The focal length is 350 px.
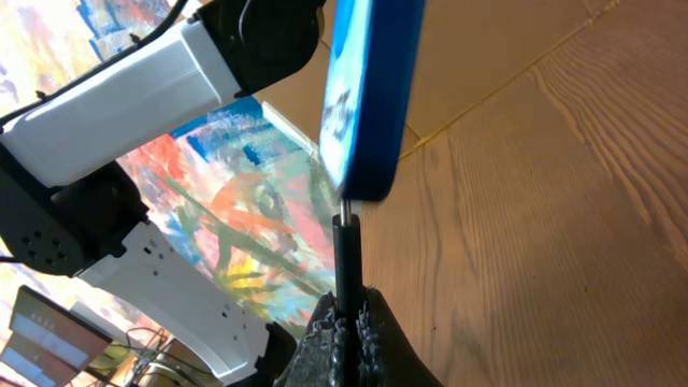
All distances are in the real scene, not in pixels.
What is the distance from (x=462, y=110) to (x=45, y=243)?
2.410 feet

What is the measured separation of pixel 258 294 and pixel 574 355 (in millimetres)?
1208

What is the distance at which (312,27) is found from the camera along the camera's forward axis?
0.681 feet

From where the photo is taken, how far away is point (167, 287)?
33.9 cm

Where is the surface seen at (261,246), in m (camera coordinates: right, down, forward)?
(-0.270, 0.187, 1.193)

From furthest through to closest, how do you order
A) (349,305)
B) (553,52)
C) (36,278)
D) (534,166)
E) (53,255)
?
(36,278) → (553,52) → (534,166) → (53,255) → (349,305)

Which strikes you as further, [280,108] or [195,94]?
[280,108]

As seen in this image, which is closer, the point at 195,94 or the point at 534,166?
the point at 195,94

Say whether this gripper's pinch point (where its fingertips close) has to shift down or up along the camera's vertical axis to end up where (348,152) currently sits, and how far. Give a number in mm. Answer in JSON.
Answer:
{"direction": "up", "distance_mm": 40}

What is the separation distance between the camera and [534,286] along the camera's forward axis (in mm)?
376

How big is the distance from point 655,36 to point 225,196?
1.026m

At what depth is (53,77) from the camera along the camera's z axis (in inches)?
35.65

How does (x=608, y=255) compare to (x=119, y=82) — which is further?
(x=608, y=255)

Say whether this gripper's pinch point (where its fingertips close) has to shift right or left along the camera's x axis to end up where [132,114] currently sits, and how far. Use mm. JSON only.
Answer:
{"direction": "left", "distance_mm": 143}

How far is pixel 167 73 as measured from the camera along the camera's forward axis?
223 mm

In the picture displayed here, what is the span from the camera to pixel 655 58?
17.92 inches

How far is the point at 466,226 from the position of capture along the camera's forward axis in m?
0.525

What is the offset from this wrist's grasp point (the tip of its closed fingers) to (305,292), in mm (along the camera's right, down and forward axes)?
(-130, 341, 1206)

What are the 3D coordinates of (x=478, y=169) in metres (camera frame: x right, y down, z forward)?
(0.236, -0.039, 0.595)

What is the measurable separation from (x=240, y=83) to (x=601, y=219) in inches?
15.13

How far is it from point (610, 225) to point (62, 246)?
50.6 cm

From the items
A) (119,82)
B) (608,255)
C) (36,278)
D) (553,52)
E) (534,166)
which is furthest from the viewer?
(36,278)

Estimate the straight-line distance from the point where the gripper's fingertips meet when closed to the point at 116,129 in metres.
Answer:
0.231

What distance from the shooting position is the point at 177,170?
41.63 inches

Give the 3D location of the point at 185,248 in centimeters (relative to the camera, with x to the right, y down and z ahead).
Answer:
(-57.4, 21.0, 128.5)

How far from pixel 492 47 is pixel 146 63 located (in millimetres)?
655

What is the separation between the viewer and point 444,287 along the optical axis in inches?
18.80
